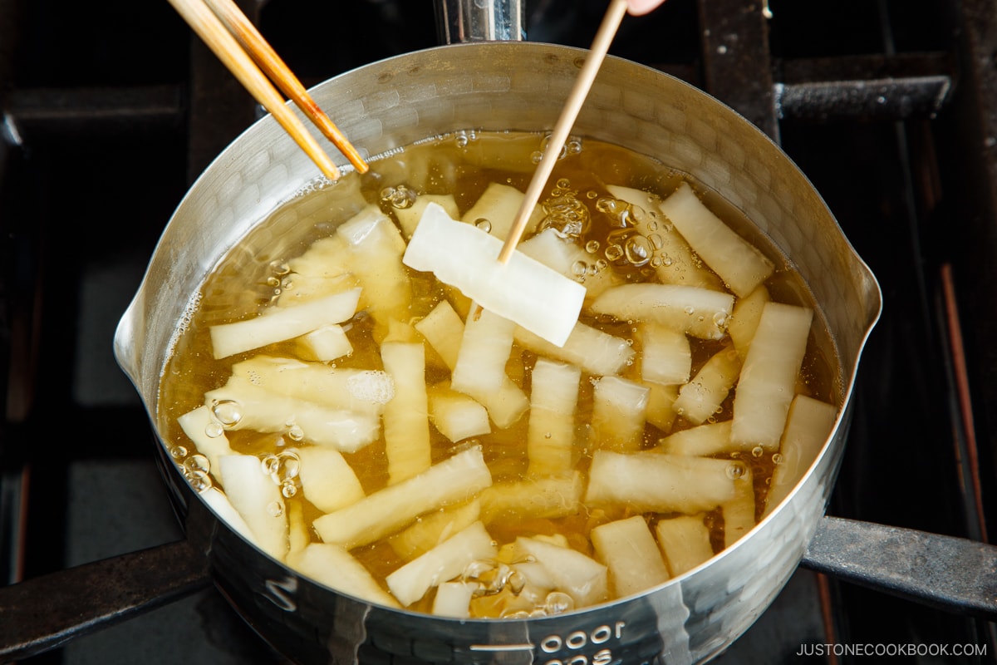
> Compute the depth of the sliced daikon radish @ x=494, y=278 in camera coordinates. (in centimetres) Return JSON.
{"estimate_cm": 36.7}
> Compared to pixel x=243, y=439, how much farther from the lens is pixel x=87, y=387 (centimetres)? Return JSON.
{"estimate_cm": 7.3}
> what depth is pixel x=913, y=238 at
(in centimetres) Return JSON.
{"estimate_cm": 45.7}
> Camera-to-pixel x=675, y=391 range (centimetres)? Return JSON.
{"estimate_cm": 37.5}
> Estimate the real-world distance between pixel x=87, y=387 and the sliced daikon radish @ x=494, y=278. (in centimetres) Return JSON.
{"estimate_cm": 14.9}
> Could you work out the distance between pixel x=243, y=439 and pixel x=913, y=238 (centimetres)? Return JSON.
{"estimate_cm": 22.1}
